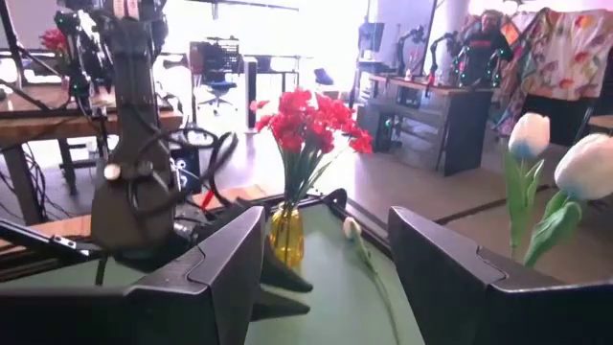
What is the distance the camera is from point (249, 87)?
4.116 metres

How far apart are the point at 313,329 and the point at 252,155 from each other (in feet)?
9.935

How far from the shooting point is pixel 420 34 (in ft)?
12.143

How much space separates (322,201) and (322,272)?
9.29 inches

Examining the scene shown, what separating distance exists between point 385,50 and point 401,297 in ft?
13.271

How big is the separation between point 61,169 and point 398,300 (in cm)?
297.3

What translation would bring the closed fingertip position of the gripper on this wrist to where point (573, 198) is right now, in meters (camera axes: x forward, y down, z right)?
(0.111, 0.002, 0.182)

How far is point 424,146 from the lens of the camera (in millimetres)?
3418

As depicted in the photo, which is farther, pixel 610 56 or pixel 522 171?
pixel 610 56

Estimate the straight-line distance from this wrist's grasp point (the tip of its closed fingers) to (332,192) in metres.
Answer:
0.662

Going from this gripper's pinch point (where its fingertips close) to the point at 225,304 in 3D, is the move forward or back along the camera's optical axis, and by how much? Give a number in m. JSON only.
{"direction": "back", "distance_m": 0.043}

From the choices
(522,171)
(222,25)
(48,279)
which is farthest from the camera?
(222,25)

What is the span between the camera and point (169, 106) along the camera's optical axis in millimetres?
1627

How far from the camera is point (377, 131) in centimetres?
362.7

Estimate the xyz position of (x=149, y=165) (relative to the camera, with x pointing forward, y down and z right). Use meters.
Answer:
(0.325, -0.005, -0.163)

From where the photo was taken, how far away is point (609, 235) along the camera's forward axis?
7.536ft

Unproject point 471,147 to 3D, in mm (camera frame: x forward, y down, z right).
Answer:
(3365, -248, 1819)

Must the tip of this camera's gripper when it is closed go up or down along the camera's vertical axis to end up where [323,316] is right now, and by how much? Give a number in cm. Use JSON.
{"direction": "down", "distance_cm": 19.9}

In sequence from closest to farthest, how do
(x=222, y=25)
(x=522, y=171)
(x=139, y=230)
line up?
(x=139, y=230) → (x=522, y=171) → (x=222, y=25)

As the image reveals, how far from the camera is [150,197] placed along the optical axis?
0.253 m

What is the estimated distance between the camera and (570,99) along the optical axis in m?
4.127

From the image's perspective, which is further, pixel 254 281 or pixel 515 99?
pixel 515 99

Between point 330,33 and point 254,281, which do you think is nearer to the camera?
point 254,281

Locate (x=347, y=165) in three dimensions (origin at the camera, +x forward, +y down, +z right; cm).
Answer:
(338.5, -5.0, 46.2)

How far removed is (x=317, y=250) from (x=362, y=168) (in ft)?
9.124

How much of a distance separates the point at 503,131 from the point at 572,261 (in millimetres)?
3275

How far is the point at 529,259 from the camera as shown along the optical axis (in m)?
0.261
